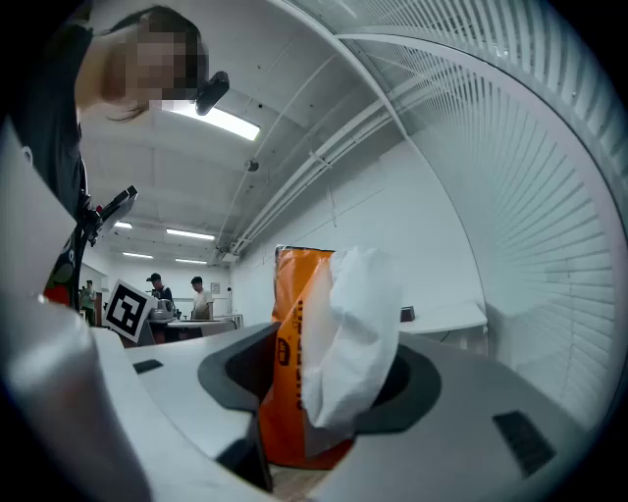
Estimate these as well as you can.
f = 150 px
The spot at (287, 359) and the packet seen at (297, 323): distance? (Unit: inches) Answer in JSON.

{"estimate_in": 0.9}

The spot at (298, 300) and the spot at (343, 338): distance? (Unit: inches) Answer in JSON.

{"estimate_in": 1.5}

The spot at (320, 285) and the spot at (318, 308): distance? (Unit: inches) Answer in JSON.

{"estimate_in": 0.5}

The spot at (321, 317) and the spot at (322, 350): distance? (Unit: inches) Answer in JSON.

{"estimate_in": 0.7}

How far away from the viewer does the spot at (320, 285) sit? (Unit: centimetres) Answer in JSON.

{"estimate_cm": 9.0}

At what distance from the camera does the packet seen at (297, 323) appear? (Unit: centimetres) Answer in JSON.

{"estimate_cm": 8.3}

